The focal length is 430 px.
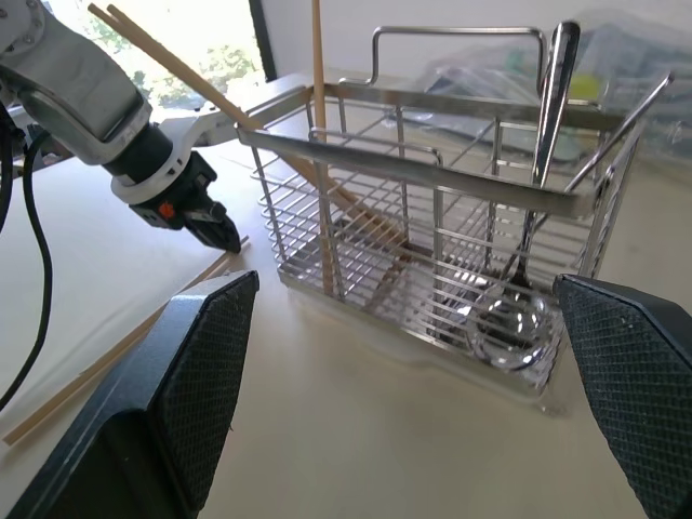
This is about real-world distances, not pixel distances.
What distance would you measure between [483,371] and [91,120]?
0.941 feet

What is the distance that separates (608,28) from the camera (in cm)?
48.2

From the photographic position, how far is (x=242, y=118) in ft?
0.779

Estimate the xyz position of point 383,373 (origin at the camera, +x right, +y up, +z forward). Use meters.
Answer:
(0.026, -0.071, 0.266)

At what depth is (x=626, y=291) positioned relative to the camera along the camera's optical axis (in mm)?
81

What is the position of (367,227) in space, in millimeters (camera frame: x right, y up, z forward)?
(17, 21, 287)

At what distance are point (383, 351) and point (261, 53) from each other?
1.104 m

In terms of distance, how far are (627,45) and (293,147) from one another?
44.1 centimetres

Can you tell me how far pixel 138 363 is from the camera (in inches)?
2.50

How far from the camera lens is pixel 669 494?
2.55 inches

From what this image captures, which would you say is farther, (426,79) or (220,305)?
(426,79)

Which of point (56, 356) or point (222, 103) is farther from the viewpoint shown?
point (56, 356)

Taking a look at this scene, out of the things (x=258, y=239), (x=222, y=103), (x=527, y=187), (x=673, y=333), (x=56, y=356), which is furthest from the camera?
(x=258, y=239)

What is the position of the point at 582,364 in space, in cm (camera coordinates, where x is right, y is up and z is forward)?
(5.1, -2.2, 9.0)

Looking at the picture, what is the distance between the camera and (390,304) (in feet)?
1.014

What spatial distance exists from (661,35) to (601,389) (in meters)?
0.540

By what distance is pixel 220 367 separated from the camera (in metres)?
0.077

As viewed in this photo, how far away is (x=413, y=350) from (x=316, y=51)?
7.98 inches

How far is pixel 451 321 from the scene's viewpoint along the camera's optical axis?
24.9 cm

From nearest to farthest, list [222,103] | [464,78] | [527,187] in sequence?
[527,187] < [222,103] < [464,78]

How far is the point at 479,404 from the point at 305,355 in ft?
0.373

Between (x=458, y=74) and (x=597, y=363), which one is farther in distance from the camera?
(x=458, y=74)

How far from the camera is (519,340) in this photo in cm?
23.1
